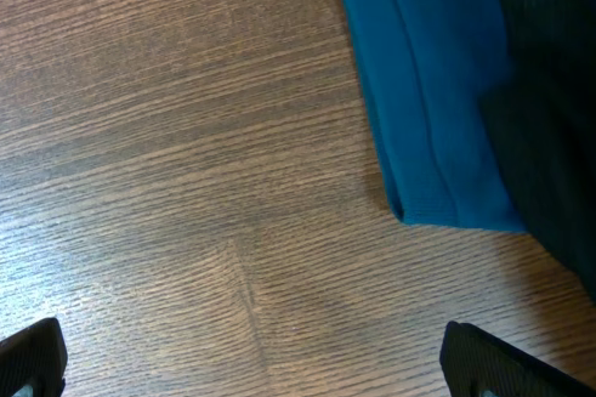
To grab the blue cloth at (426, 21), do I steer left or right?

Relative to my fingers, the blue cloth at (426, 21) is on my right.

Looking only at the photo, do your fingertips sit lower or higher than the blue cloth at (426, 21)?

In the photo, the fingertips appear lower than the blue cloth at (426, 21).

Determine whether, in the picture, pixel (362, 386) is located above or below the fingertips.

In the picture, pixel (362, 386) is below the fingertips.

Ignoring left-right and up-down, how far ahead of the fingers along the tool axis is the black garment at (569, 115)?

Counting only the direction the gripper points, the black garment is ahead of the jaw tips by 6.5 cm.

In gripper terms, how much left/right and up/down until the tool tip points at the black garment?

In the wrist camera view, aligning the jaws with the black garment takes a move of 10.8 cm right and 4.0 cm up.

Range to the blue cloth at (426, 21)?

The range from the camera to the blue cloth at (426, 21) is 15.7 cm.

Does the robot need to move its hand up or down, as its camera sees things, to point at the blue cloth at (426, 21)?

As shown by the wrist cam, the gripper reaches the blue cloth at (426, 21) in aim by moving up.

